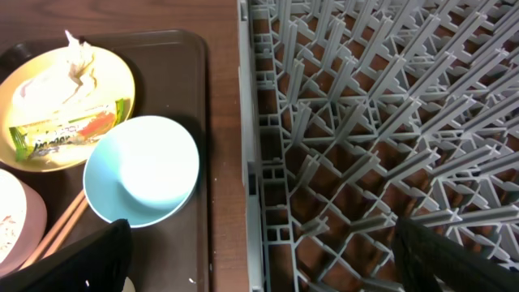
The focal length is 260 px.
For the fingers to point right at the brown tray at pixel column 163, row 55, the wrist-cam view says move up.
The axial distance from the jaws to the chopstick at pixel column 76, row 208 is 16.8 centimeters.
Right now, the blue bowl at pixel column 143, row 163 is 25.3 centimeters from the gripper tips.
I need to move sideways to line up with the chopstick at pixel column 76, row 208, and the move is 20.7 centimeters to the left.
